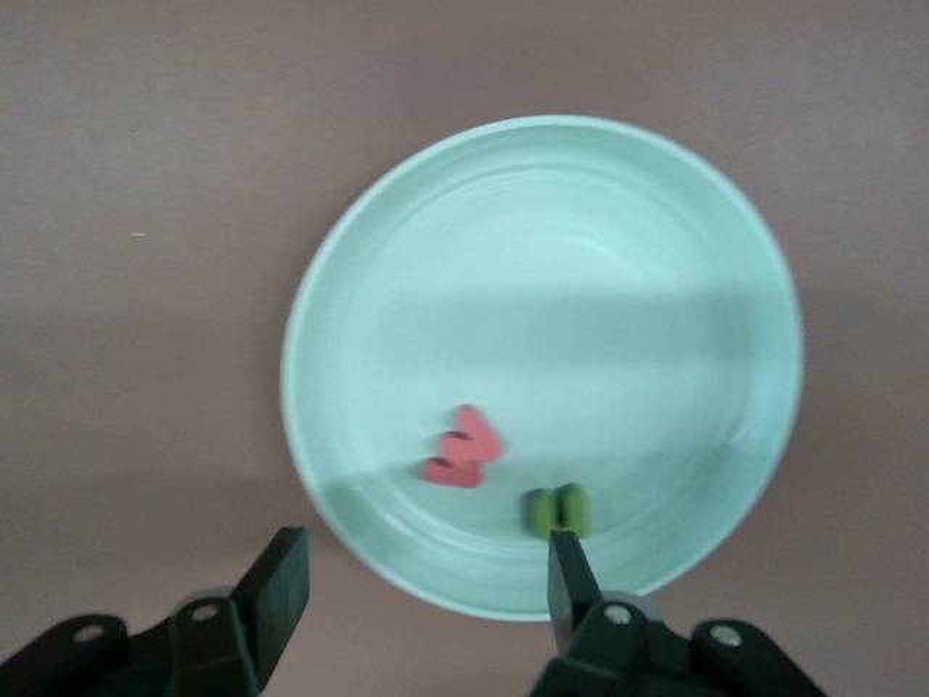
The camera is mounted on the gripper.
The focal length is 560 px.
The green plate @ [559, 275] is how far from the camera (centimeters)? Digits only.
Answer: 22.6
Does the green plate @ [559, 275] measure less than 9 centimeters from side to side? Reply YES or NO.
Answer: NO
